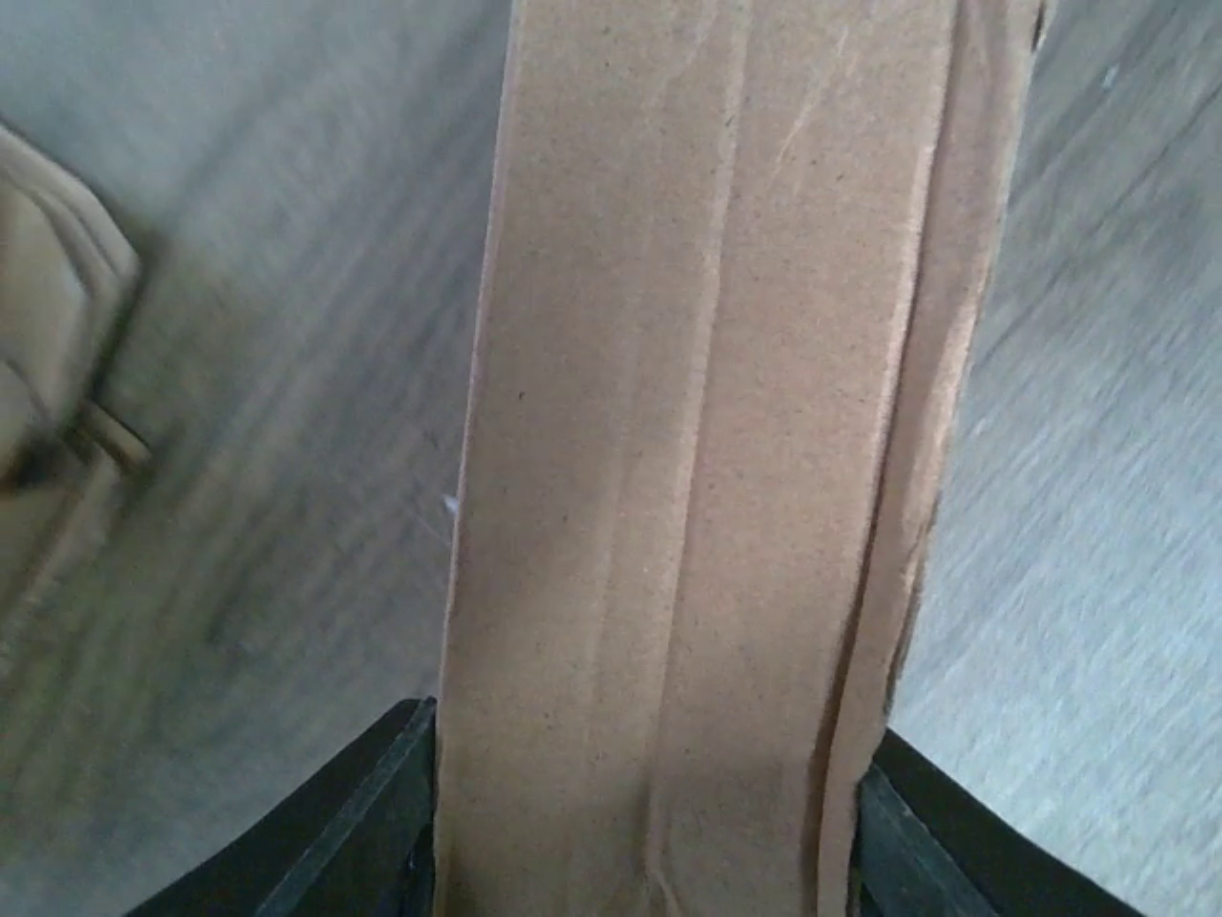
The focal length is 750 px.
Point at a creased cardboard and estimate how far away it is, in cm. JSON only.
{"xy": [749, 195], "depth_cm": 7.4}
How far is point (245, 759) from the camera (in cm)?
23.4
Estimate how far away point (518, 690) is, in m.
0.079
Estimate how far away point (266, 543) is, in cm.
23.3
